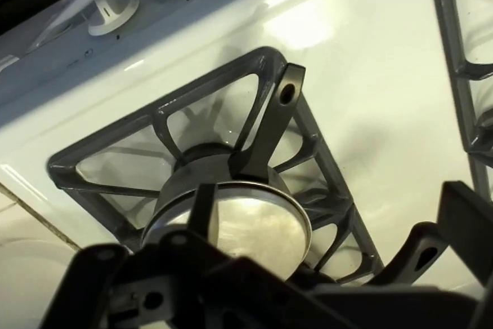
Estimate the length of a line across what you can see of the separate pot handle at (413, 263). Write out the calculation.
Actual size ~ 2.8 cm
Opposite edges: (398, 251), (423, 272)
Apparent size = sqrt((423 - 398)**2 + (272 - 251)**2) = 33 px
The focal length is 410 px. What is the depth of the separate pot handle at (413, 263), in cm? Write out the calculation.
Distance from the camera = focal length * actual size / apparent size = 410 * 2.8 / 33 = 34.8 cm
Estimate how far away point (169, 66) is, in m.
0.36
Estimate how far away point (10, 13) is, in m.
0.99
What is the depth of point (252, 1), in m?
0.34
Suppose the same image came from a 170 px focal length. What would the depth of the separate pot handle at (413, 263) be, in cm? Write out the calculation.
Distance from the camera = focal length * actual size / apparent size = 170 * 2.8 / 33 = 14.4 cm
